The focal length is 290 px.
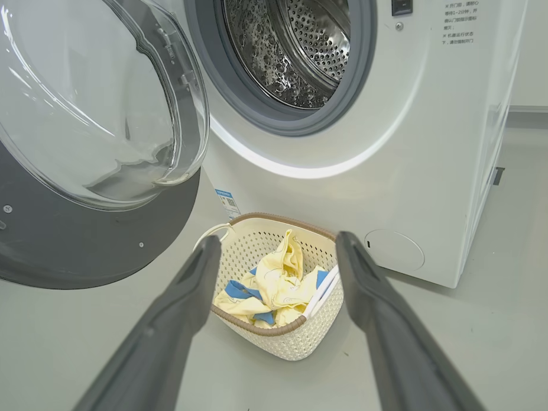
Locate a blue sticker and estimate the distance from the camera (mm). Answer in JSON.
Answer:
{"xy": [228, 203], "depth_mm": 810}

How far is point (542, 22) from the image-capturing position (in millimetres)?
667

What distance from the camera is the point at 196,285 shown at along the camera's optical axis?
0.288 feet

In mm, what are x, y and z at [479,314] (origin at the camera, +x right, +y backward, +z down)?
(351, -491, 187)

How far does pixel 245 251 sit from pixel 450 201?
43.6 cm

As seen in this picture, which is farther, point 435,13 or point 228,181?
point 228,181

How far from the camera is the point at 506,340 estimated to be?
44.8 cm

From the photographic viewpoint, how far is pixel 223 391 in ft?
1.711

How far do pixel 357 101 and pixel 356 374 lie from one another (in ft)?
1.400

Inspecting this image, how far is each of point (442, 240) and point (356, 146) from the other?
200mm

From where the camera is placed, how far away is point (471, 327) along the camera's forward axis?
0.480 metres

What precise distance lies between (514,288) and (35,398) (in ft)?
3.197

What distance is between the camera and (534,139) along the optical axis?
2.647 feet

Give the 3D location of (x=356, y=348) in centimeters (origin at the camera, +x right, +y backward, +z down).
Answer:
(14.3, -50.8, 24.8)

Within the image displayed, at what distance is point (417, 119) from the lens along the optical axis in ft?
1.179

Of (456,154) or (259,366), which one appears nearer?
(456,154)

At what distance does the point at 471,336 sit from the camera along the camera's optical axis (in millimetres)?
468

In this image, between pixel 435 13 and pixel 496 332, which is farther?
pixel 496 332
